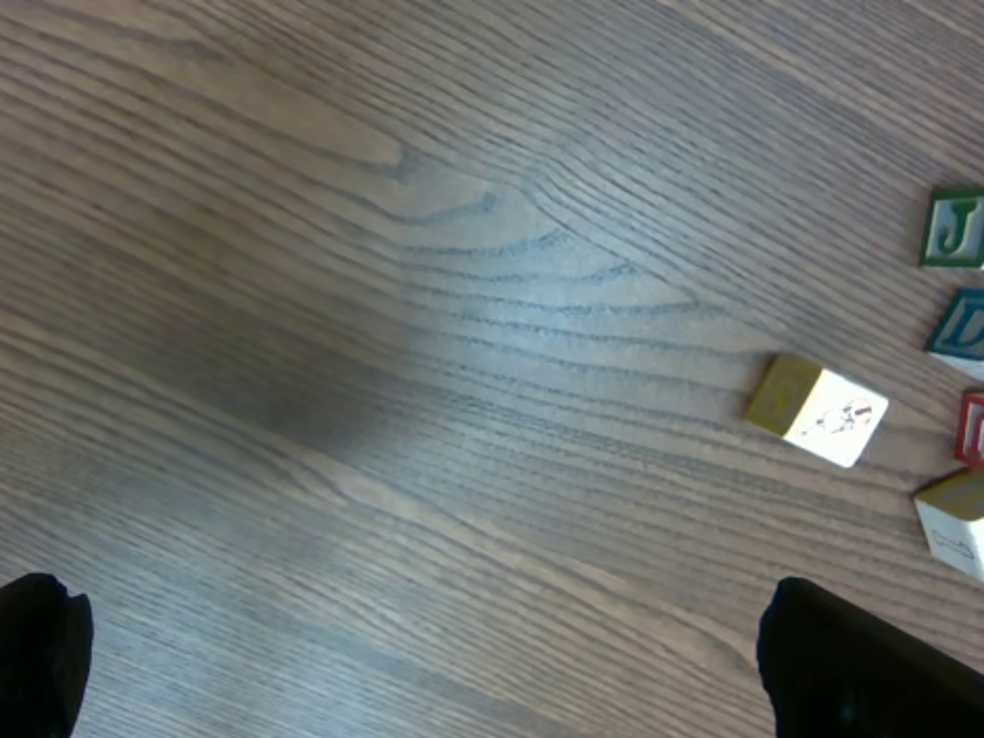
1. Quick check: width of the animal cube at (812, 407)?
A gripper closing on the animal cube at (812, 407) needs an opening of about 1.1 inches.
